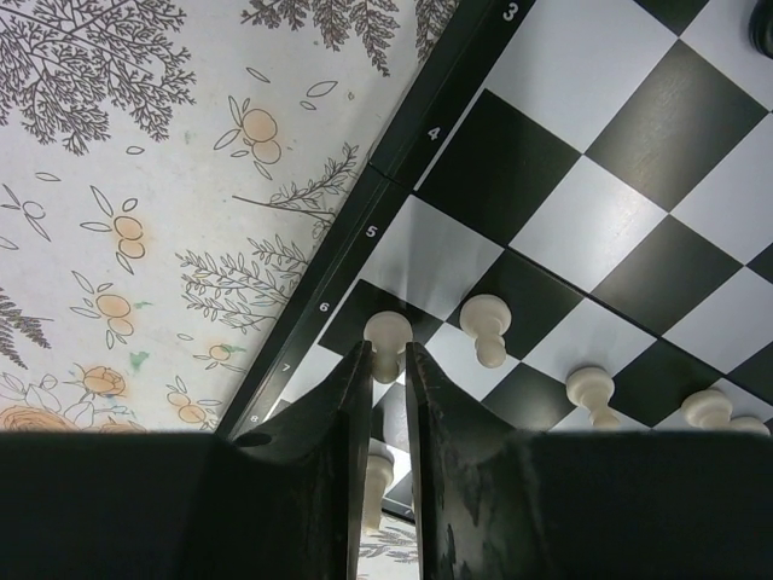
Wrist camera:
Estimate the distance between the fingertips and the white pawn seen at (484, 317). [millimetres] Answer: 33 mm
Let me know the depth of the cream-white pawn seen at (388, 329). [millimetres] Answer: 151 mm
